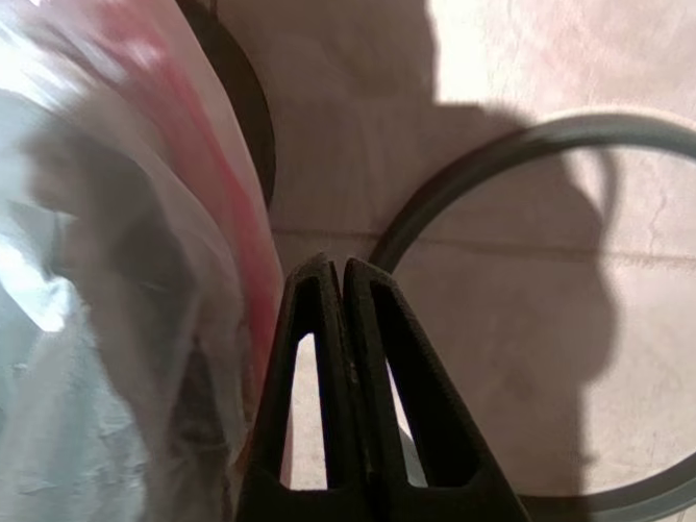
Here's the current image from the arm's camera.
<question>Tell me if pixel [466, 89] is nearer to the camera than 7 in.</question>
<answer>no</answer>
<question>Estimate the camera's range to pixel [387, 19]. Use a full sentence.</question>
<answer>From where the picture was taken, pixel [387, 19] is about 13.6 in away.</answer>
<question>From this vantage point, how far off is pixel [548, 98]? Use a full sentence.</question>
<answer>The z-distance from the camera to pixel [548, 98] is 14.5 in.</answer>
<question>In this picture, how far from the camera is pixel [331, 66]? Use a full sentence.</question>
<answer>The range from the camera to pixel [331, 66] is 13.9 in.</answer>
